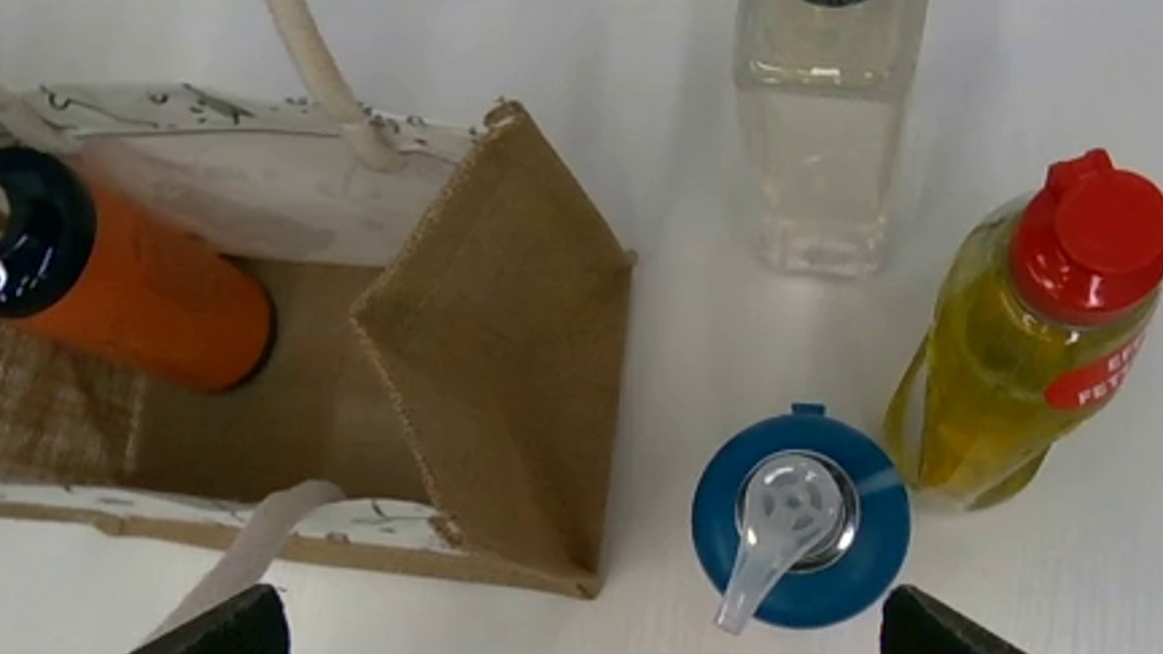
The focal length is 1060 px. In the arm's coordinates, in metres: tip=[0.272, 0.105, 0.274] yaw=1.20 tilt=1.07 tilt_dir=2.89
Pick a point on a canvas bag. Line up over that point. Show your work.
Canvas bag: pixel (512, 383)
Going straight down, the gripper lands at: (728, 638)
Error right in the picture ≈ -0.066 m
Error up in the picture ≈ 0.085 m
Picture right, in the arm's axes = (cos(yaw), sin(yaw)) = (cos(1.20), sin(1.20)) = (0.362, 0.932)
Picture up, in the arm's axes = (-sin(yaw), cos(yaw)) = (-0.932, 0.362)
Move = error right × picture right + error up × picture up = -0.066 × (0.362, 0.932) + 0.085 × (-0.932, 0.362) = (-0.103, -0.031) m
New position = tip + move = (0.272, 0.105) + (-0.103, -0.031) = (0.169, 0.074) m
Distance to move = √((-0.103)² + (-0.031)²) = 0.108 m
Lined up before the move (within 0.02 m)? 0.108 ≥ 0.02, so no
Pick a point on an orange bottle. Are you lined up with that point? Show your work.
Orange bottle: pixel (135, 294)
Going straight down, the gripper lands at: (728, 638)
Error right in the picture ≈ -0.195 m
Error up in the picture ≈ 0.115 m
Picture right, in the arm's axes = (cos(yaw), sin(yaw)) = (cos(1.20), sin(1.20)) = (0.362, 0.932)
Picture up, in the arm's axes = (-sin(yaw), cos(yaw)) = (-0.932, 0.362)
Move = error right × picture right + error up × picture up = -0.195 × (0.362, 0.932) + 0.115 × (-0.932, 0.362) = (-0.178, -0.140) m
New position = tip + move = (0.272, 0.105) + (-0.178, -0.140) = (0.094, -0.035) m
Distance to move = √((-0.178)² + (-0.140)²) = 0.226 m
Lined up (within 0.02 m)? 0.226 ≥ 0.02, so no
